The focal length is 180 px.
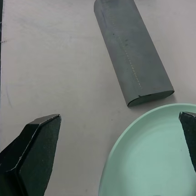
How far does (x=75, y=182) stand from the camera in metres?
0.166

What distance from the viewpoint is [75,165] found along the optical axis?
17.1cm

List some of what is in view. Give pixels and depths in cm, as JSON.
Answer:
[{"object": "pale mint green plate", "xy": [157, 160], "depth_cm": 17.5}]

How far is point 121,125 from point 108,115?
18mm

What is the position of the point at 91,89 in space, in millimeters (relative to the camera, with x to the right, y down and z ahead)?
(-8, -9, 201)

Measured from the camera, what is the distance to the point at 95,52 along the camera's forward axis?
0.220 meters

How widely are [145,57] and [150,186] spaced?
133 mm

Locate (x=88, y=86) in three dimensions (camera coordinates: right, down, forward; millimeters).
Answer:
(-11, -13, 202)

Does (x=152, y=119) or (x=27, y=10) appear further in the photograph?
(x=27, y=10)

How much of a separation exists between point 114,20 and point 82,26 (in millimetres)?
43

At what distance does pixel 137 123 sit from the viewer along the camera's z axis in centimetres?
17.0

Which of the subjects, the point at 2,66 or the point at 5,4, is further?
the point at 5,4

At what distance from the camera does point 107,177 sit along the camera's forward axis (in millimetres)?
160

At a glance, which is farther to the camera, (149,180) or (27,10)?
(27,10)

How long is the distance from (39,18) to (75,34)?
4.9cm

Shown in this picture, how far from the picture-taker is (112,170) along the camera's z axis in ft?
0.542

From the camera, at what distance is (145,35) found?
214 mm

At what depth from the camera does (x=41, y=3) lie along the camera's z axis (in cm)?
23.4
